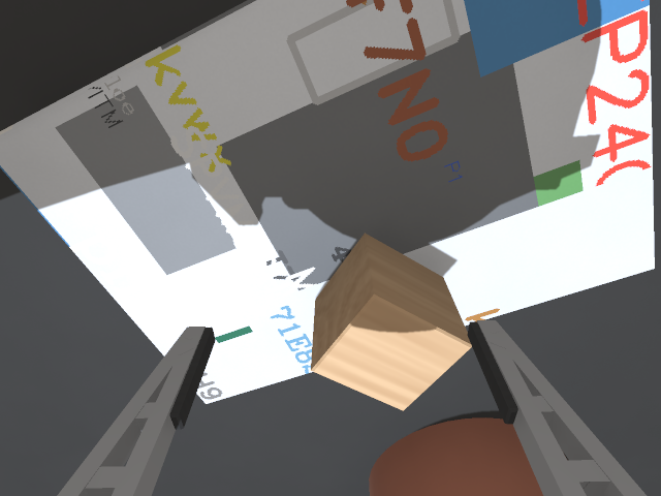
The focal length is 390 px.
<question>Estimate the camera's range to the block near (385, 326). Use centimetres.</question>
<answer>Roughly 9.9 cm</answer>
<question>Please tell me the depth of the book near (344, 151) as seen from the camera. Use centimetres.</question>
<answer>Roughly 11.1 cm</answer>
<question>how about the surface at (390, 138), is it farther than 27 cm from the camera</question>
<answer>No</answer>
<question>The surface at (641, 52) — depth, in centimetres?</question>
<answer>Roughly 9.8 cm</answer>
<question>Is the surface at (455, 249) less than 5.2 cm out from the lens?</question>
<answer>No</answer>
